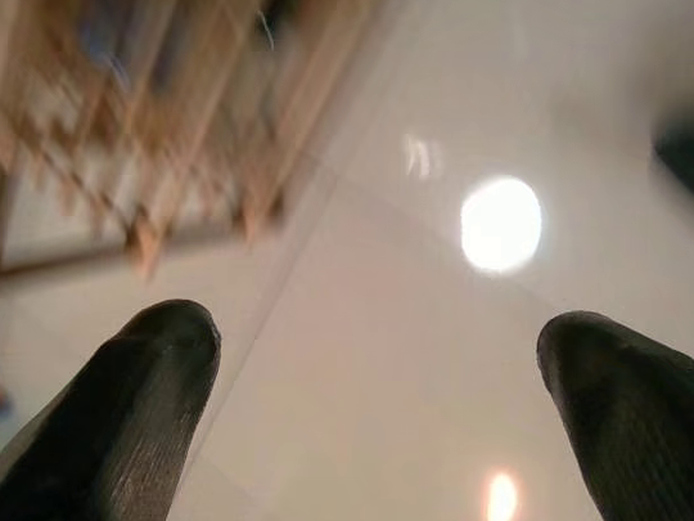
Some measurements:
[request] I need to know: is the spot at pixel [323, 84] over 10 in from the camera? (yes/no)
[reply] yes
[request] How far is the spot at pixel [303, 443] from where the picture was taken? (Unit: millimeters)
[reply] ~813 mm
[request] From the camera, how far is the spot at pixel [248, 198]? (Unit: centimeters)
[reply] ~72.3 cm
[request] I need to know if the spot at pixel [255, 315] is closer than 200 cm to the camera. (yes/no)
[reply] yes
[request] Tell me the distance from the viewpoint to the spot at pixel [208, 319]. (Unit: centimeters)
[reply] ~9.9 cm
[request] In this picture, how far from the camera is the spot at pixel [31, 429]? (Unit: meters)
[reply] ~0.061 m
